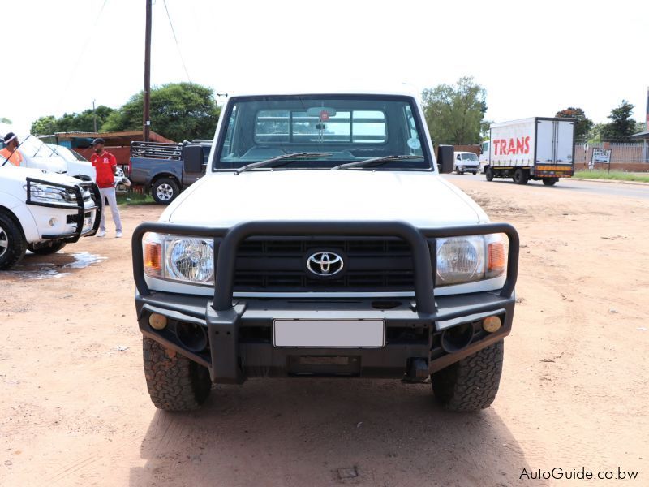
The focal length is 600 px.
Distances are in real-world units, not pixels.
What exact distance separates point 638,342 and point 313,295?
317 centimetres

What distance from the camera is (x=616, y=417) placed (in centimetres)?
340

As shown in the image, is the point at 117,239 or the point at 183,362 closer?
the point at 183,362

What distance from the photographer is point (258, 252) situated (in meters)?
2.82

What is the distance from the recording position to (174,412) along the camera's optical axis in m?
3.44

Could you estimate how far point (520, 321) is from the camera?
5324 millimetres

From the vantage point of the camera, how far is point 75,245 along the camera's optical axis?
1004 cm

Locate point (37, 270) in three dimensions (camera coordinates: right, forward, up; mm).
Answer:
(-3701, 7723, -351)

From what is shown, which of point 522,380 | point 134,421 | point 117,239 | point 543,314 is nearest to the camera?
point 134,421

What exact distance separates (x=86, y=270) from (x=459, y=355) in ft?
20.3

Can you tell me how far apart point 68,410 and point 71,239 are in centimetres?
516

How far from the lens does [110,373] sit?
4066 mm

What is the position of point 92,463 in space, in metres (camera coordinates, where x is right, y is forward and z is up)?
(-1.13, 2.91, -1.07)

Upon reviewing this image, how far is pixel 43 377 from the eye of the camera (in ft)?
13.1

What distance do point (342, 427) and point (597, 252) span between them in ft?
22.0

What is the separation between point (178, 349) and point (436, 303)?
1.21m

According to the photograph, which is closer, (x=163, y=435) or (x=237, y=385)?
(x=163, y=435)

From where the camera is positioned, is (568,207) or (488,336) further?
(568,207)

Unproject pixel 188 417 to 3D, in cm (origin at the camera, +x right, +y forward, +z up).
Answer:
(-77, 341, -99)

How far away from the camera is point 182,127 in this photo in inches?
1682

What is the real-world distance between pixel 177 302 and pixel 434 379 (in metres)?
1.65

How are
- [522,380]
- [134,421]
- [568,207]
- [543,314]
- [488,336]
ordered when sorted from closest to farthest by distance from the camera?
[488,336] → [134,421] → [522,380] → [543,314] → [568,207]

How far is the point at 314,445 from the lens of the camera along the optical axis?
3.10 metres
